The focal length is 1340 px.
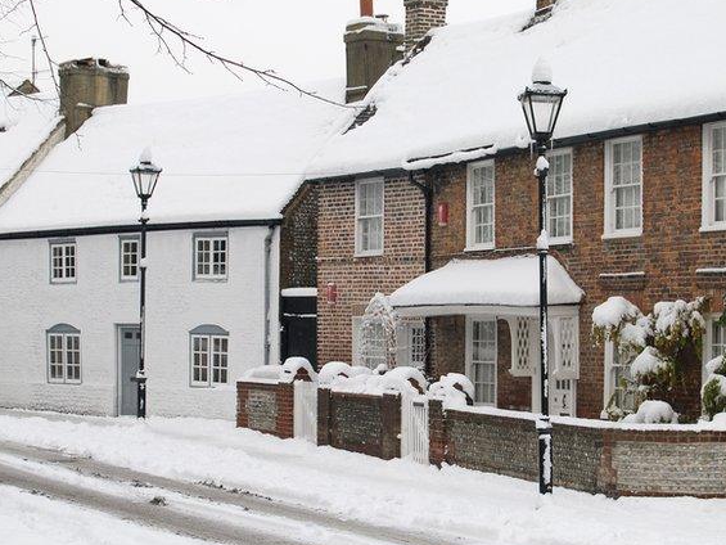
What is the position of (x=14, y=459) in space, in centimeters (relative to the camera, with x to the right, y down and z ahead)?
(-586, 315, 2274)

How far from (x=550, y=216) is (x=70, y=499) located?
33.8ft

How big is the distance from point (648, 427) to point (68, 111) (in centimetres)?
2900

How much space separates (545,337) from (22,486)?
25.4 feet

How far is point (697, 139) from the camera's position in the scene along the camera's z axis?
20.8m

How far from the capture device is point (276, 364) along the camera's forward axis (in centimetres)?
3131

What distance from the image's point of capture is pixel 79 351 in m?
37.2

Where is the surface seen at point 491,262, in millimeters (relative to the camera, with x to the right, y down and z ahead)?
(2412, -181, 25101)

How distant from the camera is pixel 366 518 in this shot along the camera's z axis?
16706mm

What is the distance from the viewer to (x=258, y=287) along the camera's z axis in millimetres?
32390

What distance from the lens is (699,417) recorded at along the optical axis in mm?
20215

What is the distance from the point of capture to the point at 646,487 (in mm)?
17391

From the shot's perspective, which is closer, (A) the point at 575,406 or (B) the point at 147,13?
(B) the point at 147,13

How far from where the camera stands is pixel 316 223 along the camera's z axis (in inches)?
1296

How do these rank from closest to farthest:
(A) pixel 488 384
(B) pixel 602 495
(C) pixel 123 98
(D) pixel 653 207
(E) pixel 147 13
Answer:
1. (E) pixel 147 13
2. (B) pixel 602 495
3. (D) pixel 653 207
4. (A) pixel 488 384
5. (C) pixel 123 98

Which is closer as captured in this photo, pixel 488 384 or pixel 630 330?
pixel 630 330

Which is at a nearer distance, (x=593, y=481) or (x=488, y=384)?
(x=593, y=481)

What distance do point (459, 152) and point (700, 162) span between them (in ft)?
19.2

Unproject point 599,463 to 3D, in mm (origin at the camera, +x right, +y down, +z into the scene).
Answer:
(3159, 2549, 17828)

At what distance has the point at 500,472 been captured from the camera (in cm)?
1990

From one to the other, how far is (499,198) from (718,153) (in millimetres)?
5613

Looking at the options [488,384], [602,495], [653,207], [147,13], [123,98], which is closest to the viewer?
[147,13]

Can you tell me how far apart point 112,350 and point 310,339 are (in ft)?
23.4
